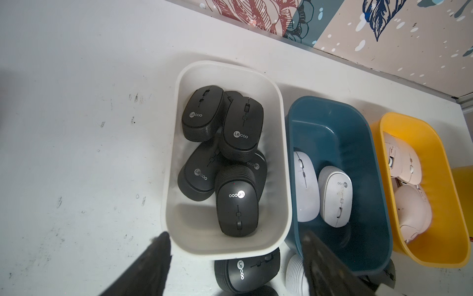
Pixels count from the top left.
Hey, the gripper's getting a bit close to the smooth white plastic tub at (189, 221) — which way should it scoot sideways to line up? -> left
Regarding the picture, is the smooth white plastic tub at (189, 221) down or up from the glossy black oval plastic mouse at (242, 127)? -> down
Hey, is the glossy black oval plastic mouse off to the left of your fingertips? -> no
